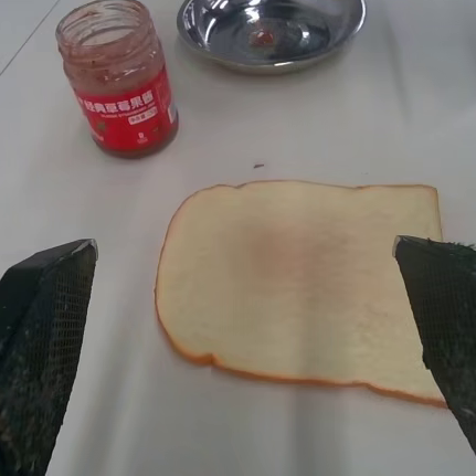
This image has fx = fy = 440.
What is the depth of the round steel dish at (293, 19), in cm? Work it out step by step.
Real span ≈ 14.0 cm
Endpoints: (178, 19), (363, 19)
Span in the image = 363 - 178 = 185 px
Distance = focal length * real span / span in the image = 440 * 14.0 / 185 = 33.3 cm
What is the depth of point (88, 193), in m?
0.29
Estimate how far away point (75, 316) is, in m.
0.09
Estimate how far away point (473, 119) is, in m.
0.27
